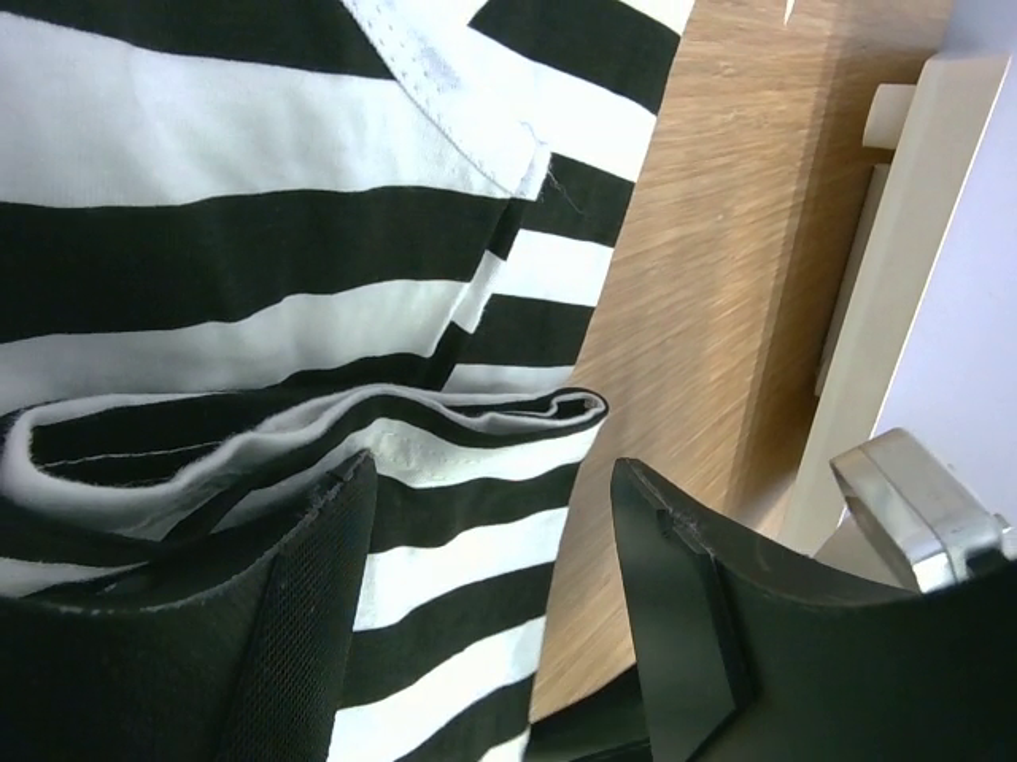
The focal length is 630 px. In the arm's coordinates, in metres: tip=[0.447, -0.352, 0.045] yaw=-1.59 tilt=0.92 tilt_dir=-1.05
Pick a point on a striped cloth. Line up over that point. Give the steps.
Striped cloth: at (309, 230)
Going straight down, the gripper lands at: (455, 440)
Error right in the image ~ -0.027 m
Error up in the image ~ 0.055 m
Image right, in the arm's axes = (cos(yaw), sin(yaw)) = (cos(-1.59), sin(-1.59)) = (-0.019, -1.000)
Image up, in the arm's axes = (-sin(yaw), cos(yaw)) = (1.000, -0.019)
Move = error right * image right + error up * image up = -0.027 * (-0.019, -1.000) + 0.055 * (1.000, -0.019) = (0.056, 0.026) m
Target = tip + move = (0.447, -0.352) + (0.056, 0.026) = (0.503, -0.326) m
Distance to move = sqrt(0.056**2 + 0.026**2) = 0.062 m
Already lined up (within 0.02 m)? 0.062 >= 0.02, so no
